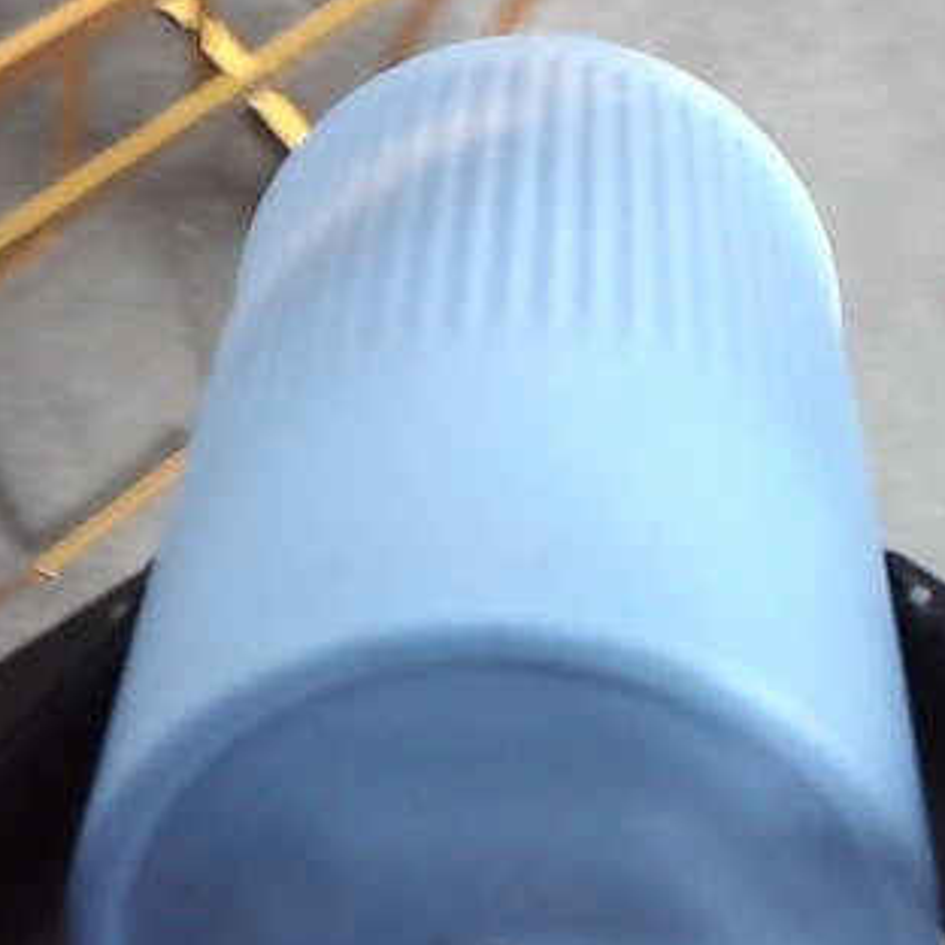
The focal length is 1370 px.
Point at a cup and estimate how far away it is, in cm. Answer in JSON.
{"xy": [528, 510], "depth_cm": 8.9}
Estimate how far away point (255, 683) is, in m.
0.08
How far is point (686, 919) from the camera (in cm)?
8.8
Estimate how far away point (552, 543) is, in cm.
8.7
